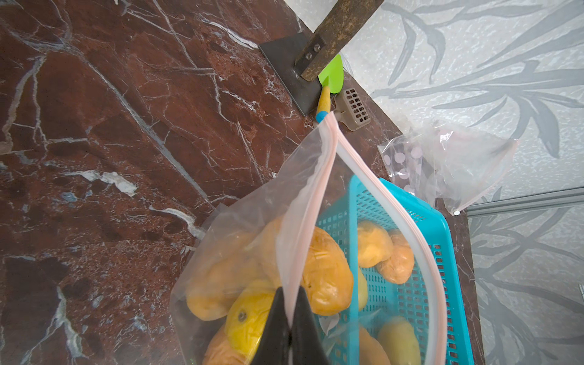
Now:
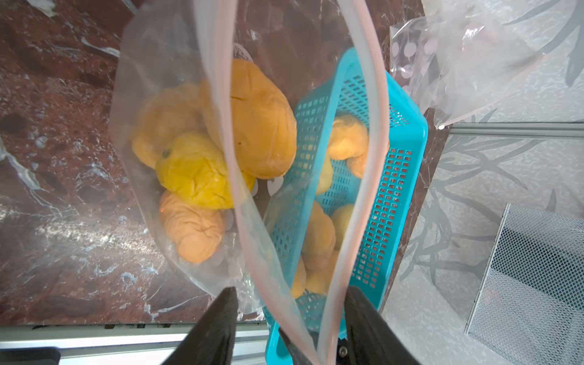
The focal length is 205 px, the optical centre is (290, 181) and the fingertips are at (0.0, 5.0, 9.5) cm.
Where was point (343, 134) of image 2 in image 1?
[366, 241]
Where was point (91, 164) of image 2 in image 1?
[134, 317]
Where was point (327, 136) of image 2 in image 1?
[355, 249]
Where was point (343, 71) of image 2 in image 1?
[354, 190]
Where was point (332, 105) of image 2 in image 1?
[353, 220]
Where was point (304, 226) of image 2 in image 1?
[357, 361]
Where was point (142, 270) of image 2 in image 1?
out of view
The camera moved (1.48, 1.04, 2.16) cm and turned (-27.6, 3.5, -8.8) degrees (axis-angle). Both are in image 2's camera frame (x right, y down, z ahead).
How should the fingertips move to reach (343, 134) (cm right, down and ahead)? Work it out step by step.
Same point in image 1: (366, 241)
Lens distortion: small, but non-square pixels can throw off triangulation
Estimated depth ≈ 30.7 cm
Right of the camera ≈ 7.9 cm
Down from the camera ≈ -6.6 cm
From the fingertips = (right, down, depth) - fingertips = (7.9, -6.6, 30.7) - (0.0, 5.0, 9.5) = (7.9, -11.6, 21.2) cm
Would the fingertips close on that exact spot? no
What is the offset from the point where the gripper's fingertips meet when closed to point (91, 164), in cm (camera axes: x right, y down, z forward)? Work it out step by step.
Same point in image 1: (134, 317)
Lens distortion: small
Corrected for the turn = (134, 317) rotated by (27.6, -3.5, 8.8) degrees = (128, 184)
Disparity in x = 128 - 91 = 37 px
Pixels from centre = 128 - 290 = -162 px
Depth = (focal length × move right - pixels from centre × move ahead) / disparity = (205 × 1.48 - (-162) × 2.16) / 37 = (303.4 - (-349.92)) / 37 = 653.32 / 37 = 17.7 cm
Right of the camera = (x - centre x) × depth / focal length = (91 - 290) × 17.7 / 205 = -17.2 cm
Down from the camera = (y - centre y) × depth / focal length = (164 - 181) × 17.7 / 205 = -1.5 cm
From the fingertips = (right, down, depth) - fingertips = (-17.2, -1.5, 17.7) - (0.0, 5.0, 9.5) = (-17.2, -6.5, 8.2) cm
Would the fingertips close on that exact spot? no
